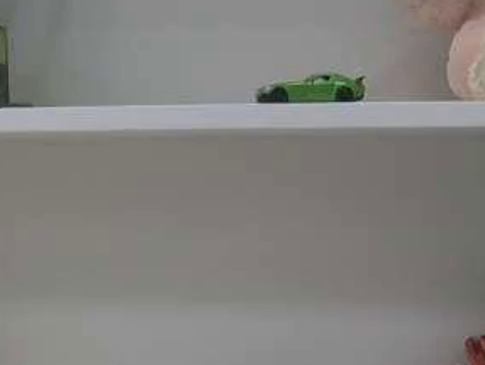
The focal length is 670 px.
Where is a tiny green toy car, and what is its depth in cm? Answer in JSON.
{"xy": [311, 87], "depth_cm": 49.6}
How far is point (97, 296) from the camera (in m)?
0.764
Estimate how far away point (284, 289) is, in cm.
74.1
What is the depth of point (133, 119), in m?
0.494
